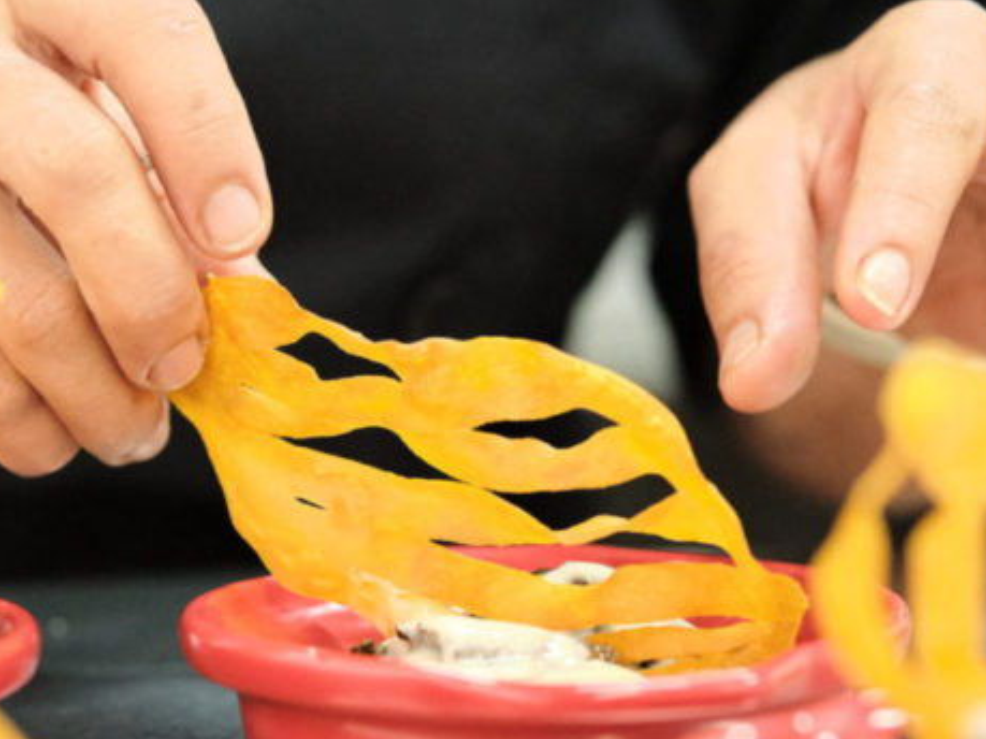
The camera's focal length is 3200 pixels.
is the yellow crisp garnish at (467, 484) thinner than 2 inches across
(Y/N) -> N
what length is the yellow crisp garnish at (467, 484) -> approx. 5.1 inches
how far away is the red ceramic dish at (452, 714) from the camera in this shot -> approx. 22.1 inches
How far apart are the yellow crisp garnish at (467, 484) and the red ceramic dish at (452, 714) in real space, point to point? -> approx. 4.0 inches
